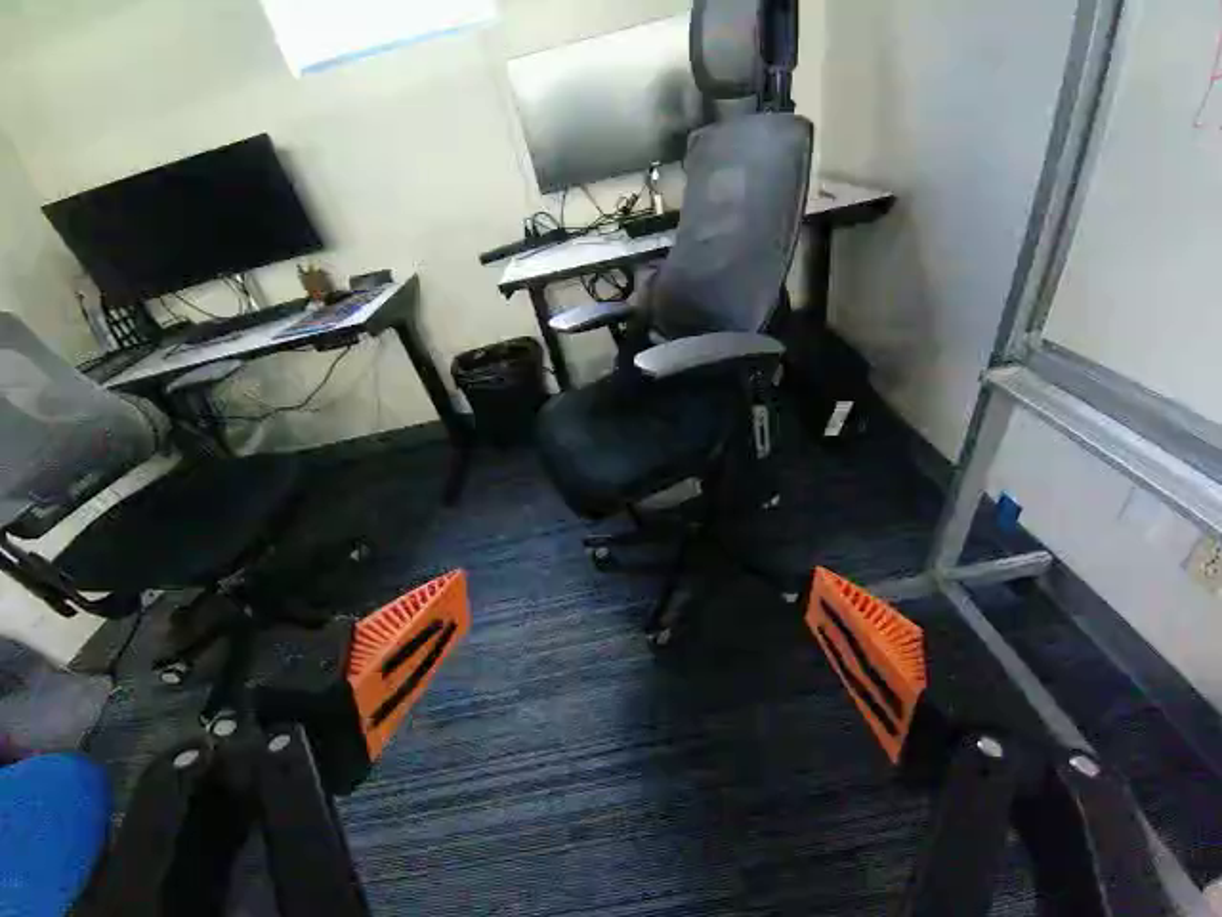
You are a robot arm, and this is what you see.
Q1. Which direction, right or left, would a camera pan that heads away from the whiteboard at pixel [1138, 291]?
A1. left

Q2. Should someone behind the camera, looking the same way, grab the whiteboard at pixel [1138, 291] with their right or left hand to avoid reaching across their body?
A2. right

